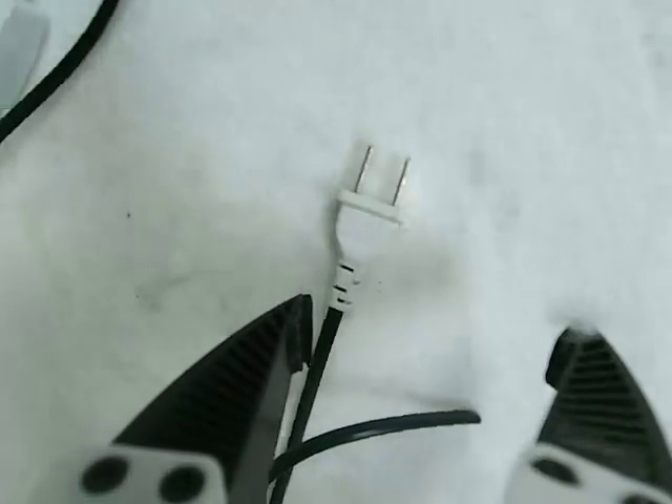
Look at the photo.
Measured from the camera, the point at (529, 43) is 0.145 meters away.
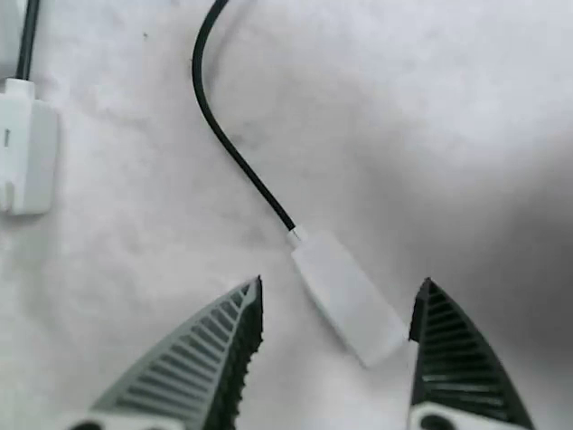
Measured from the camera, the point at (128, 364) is 0.187 meters away.
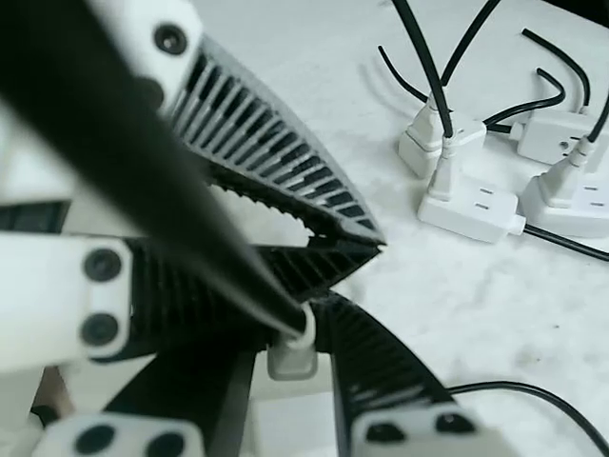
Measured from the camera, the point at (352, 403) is 0.083 meters away.
